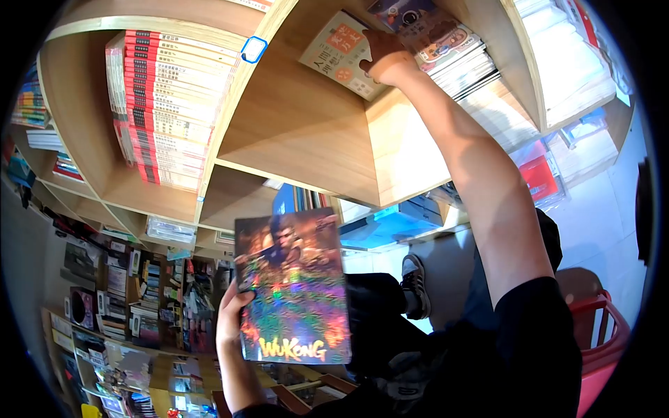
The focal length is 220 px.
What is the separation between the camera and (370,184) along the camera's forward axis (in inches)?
19.65

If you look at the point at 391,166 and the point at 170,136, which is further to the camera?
the point at 391,166

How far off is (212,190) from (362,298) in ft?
1.838

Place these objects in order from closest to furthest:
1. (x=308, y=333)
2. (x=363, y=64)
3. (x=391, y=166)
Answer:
(x=308, y=333) < (x=363, y=64) < (x=391, y=166)

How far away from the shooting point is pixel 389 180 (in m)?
0.479

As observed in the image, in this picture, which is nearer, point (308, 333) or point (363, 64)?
point (308, 333)

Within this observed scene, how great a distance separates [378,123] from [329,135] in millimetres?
165

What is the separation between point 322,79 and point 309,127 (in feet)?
0.723

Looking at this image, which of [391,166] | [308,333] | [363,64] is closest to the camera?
[308,333]

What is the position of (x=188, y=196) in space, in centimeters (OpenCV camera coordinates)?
(-44.4, -4.7, 59.3)

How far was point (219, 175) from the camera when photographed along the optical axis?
0.635m

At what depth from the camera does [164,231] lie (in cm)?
61.8

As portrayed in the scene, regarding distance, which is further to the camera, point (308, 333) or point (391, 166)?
point (391, 166)

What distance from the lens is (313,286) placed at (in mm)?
314

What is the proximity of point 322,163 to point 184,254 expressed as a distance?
1.193 m

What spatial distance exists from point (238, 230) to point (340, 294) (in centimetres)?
20.2

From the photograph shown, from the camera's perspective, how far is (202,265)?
152.6cm

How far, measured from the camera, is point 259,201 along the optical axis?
755 mm

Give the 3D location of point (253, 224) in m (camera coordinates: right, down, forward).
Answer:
(-0.125, 0.023, 0.359)

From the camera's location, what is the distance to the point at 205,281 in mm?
1533

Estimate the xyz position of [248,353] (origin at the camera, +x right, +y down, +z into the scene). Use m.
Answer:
(-0.133, 0.247, 0.296)

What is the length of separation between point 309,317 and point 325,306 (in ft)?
0.103

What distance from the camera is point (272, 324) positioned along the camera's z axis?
306mm
